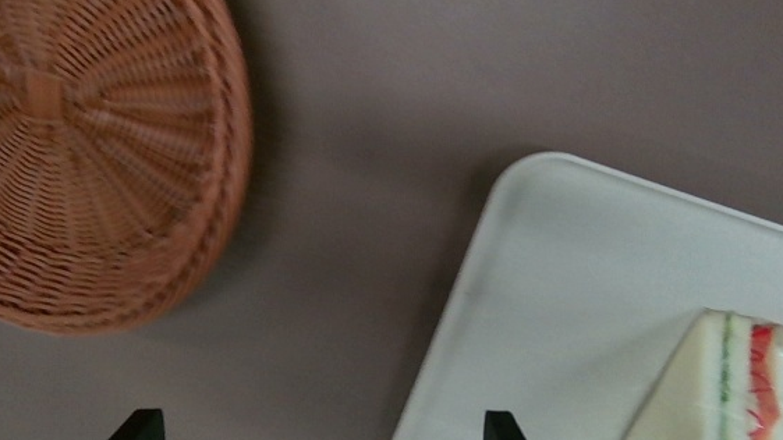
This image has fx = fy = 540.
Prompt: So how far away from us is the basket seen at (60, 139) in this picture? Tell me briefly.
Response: 34.5 cm from the camera.

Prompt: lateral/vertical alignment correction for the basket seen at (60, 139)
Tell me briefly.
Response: Approximately 18.5 cm left and 8.8 cm up.

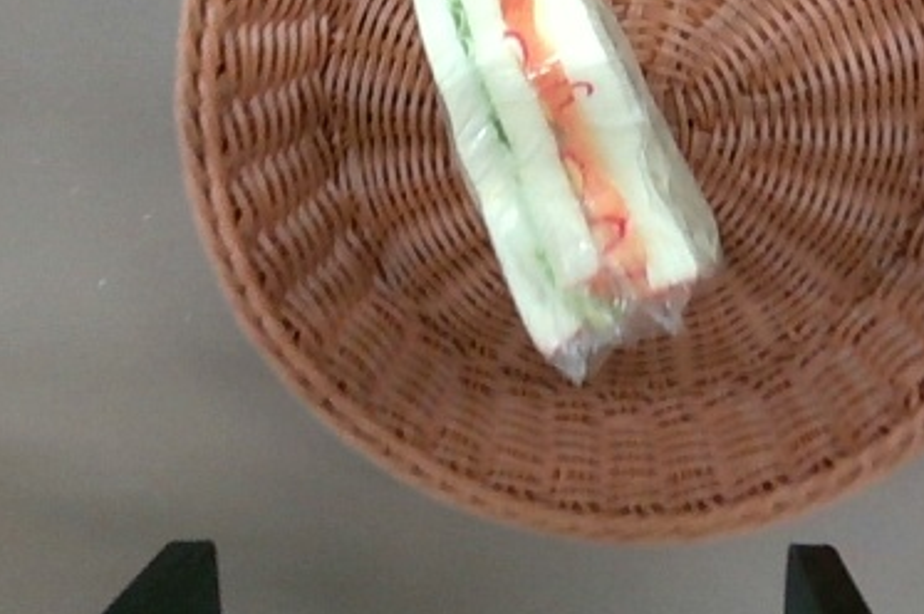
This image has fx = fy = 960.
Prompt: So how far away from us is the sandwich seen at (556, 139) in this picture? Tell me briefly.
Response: 25.8 cm from the camera.

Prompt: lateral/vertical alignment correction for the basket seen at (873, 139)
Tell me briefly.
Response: Approximately 11.7 cm right and 6.1 cm up.

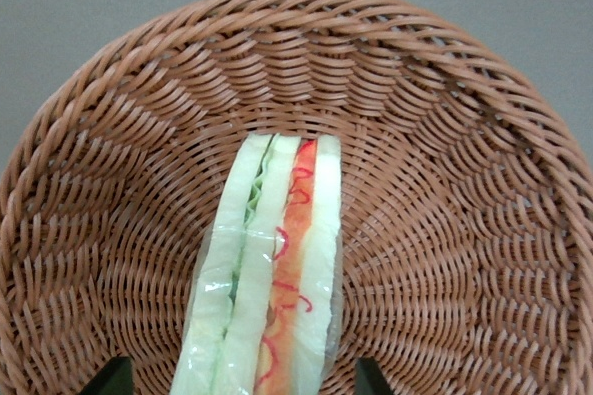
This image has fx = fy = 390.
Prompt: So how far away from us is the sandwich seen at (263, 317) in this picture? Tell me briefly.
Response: 13.4 cm from the camera.

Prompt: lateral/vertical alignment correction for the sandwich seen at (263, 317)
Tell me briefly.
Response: Approximately 0.8 cm right and 3.0 cm up.

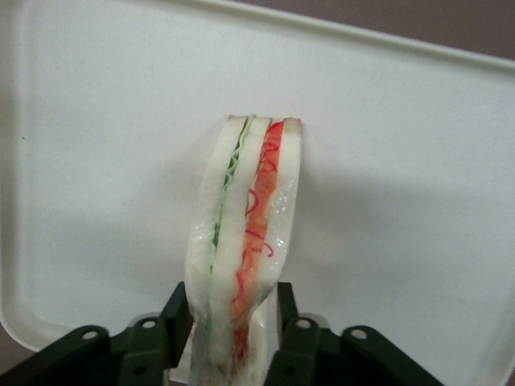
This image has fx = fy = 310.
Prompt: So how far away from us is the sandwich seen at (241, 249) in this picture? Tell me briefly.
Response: 13.8 cm from the camera.

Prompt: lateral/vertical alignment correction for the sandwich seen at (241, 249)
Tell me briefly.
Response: Approximately 0.4 cm right and 3.3 cm up.

